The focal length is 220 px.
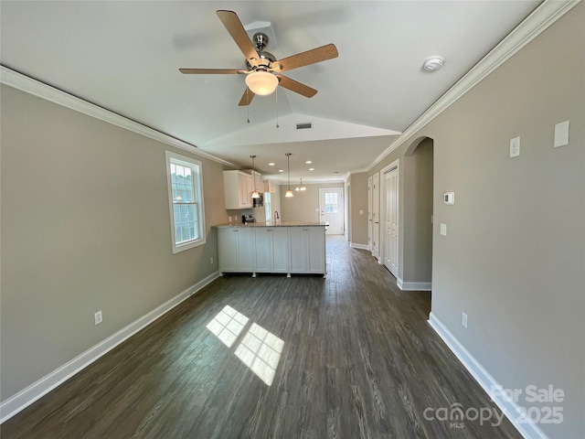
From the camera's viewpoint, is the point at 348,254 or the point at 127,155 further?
the point at 348,254

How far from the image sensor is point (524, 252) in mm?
1407

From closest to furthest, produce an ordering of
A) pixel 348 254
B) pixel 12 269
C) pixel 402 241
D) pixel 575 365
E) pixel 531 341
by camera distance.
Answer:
pixel 575 365, pixel 531 341, pixel 12 269, pixel 402 241, pixel 348 254

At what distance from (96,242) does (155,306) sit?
121 centimetres

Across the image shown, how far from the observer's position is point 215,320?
2875mm

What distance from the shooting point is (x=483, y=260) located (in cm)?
178

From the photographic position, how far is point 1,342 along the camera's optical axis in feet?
5.15

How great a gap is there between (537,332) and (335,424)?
54.7 inches

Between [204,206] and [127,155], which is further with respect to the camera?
[204,206]

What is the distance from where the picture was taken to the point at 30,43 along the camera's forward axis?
1479mm

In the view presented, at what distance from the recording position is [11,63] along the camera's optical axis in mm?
1558

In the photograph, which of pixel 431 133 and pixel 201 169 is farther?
pixel 201 169

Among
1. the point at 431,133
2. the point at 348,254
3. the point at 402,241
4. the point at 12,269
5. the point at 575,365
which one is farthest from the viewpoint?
the point at 348,254

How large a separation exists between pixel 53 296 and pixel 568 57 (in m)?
3.85

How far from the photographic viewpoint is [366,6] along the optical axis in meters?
1.43

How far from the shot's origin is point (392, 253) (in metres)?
4.38

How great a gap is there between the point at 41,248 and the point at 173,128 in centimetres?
197

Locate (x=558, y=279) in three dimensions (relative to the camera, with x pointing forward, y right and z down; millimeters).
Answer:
(1197, 1453, 327)

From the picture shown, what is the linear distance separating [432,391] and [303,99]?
3.31 metres

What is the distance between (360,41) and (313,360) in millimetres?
2791

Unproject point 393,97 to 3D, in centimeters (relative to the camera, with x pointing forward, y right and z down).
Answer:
(241, 111, -134)

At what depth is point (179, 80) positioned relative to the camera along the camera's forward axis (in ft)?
7.28

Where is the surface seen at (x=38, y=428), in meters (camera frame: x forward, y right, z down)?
(1.51, -1.74, 1.43)
